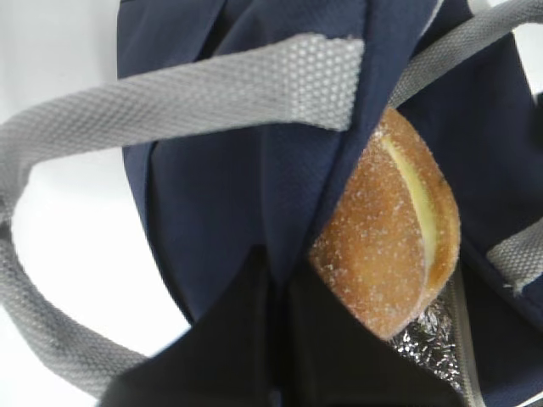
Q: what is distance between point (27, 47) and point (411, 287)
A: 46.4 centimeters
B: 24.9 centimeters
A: B: 24.9 centimeters
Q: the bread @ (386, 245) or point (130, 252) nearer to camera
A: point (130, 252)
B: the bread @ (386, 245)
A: B: the bread @ (386, 245)
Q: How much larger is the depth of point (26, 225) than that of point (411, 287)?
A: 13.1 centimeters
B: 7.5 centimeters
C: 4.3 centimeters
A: A: 13.1 centimeters
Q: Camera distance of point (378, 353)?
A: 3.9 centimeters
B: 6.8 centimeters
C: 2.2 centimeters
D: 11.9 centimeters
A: B: 6.8 centimeters
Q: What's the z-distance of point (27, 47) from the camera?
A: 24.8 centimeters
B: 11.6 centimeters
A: A: 24.8 centimeters
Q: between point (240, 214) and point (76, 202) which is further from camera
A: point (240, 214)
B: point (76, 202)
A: B: point (76, 202)
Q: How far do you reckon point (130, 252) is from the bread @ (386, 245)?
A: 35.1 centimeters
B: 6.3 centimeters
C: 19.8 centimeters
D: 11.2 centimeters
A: C: 19.8 centimeters
